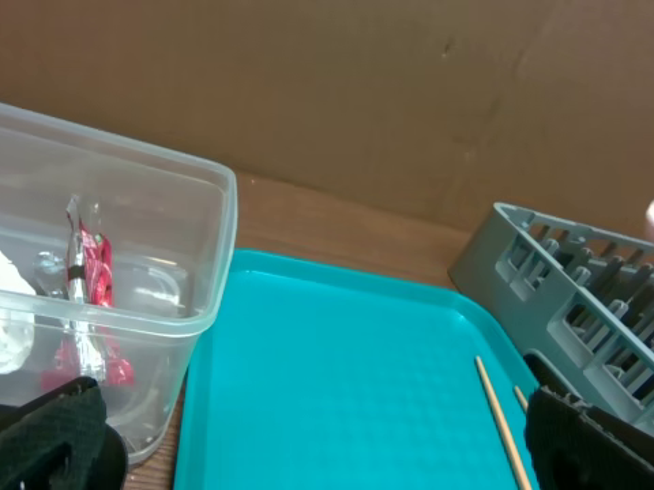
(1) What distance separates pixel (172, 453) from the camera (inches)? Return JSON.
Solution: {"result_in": 9.7}
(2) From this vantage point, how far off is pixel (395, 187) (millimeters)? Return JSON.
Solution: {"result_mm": 643}
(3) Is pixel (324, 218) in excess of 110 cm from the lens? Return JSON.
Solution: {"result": false}
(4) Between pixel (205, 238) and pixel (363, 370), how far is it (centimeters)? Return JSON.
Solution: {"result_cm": 16.3}
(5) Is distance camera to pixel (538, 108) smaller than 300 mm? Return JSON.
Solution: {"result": false}
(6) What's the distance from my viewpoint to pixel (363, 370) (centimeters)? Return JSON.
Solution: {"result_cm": 35.3}
